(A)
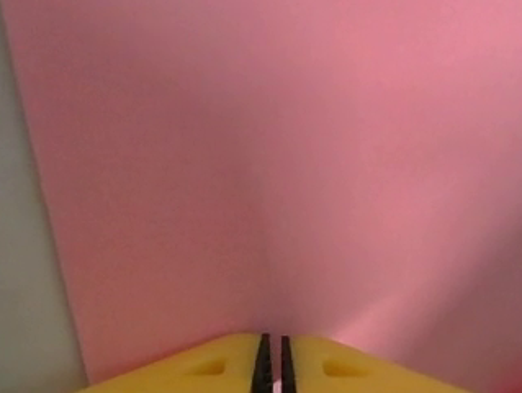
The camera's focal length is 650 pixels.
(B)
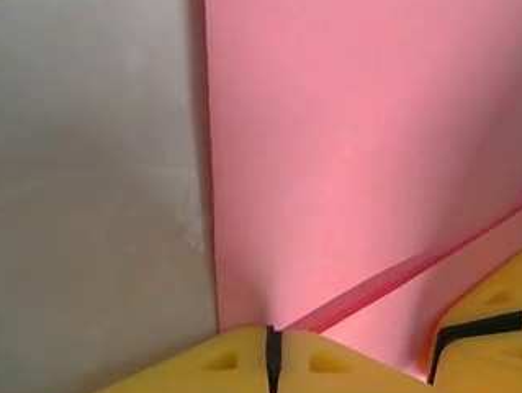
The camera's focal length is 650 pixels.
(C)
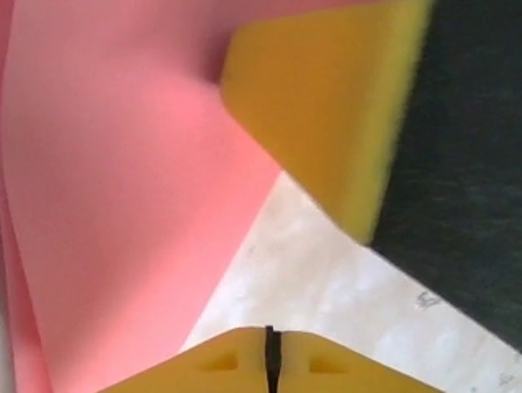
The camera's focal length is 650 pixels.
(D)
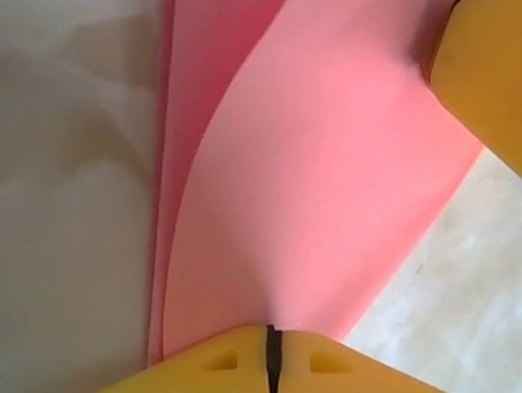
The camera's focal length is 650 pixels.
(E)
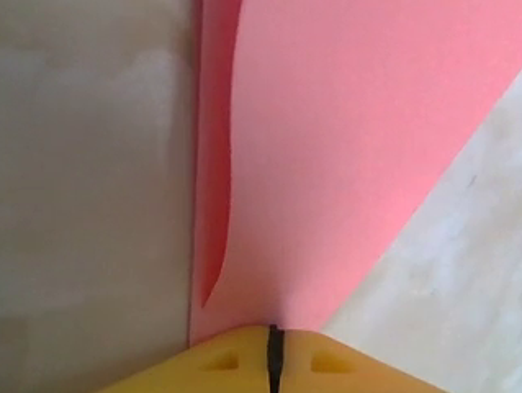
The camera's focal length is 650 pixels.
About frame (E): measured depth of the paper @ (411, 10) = 8.5 centimetres
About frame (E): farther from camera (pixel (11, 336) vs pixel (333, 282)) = Pixel (333, 282)
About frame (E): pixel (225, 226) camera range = 8.3 centimetres
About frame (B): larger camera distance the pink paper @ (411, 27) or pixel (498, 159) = Pixel (498, 159)
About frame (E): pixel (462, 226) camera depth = 11.4 centimetres
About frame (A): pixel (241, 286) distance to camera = 9.1 centimetres
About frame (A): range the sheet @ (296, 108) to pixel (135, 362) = 3.9 centimetres
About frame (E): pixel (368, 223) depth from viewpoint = 9.8 centimetres
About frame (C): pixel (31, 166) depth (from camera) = 10.1 centimetres
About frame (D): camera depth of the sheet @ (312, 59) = 8.2 centimetres
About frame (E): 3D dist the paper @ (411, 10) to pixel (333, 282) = 4.2 centimetres
